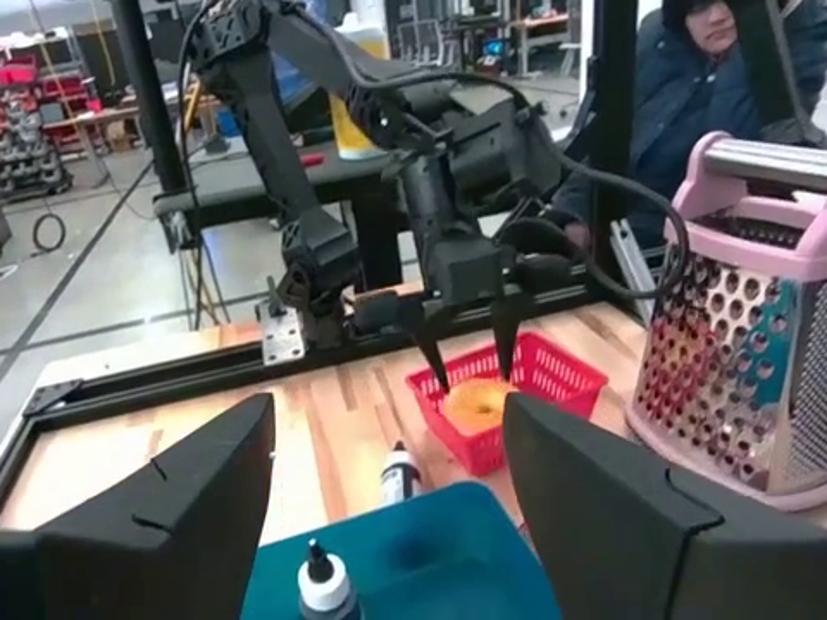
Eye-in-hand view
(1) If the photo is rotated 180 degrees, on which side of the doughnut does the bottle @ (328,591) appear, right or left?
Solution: Right
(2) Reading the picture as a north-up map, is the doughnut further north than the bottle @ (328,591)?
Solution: Yes
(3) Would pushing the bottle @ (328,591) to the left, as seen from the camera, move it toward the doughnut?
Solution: No
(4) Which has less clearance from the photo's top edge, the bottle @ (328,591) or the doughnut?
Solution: The doughnut
